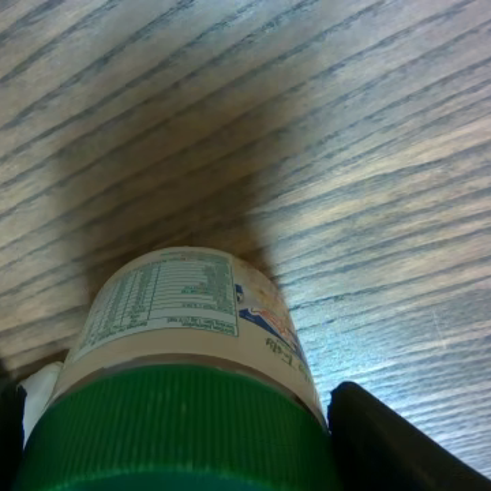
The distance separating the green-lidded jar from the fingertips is 2.4 cm.
